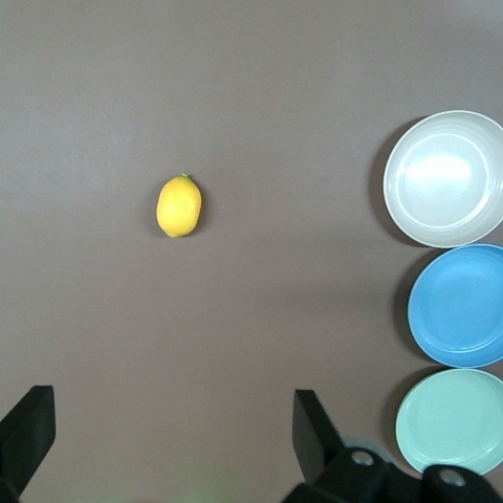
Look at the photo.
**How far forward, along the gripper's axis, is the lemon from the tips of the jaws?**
approx. 414 mm

